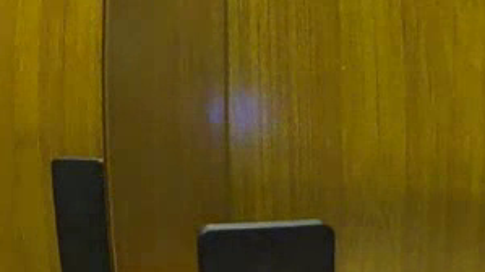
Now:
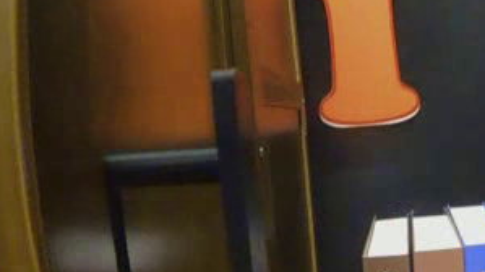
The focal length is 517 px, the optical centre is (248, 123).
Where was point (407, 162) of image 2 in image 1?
out of view
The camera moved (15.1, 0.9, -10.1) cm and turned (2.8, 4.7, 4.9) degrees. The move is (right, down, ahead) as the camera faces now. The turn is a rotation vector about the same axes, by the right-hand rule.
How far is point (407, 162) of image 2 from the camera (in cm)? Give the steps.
Match in image 1: out of view, so can't triangulate
Depth: about 63.1 cm
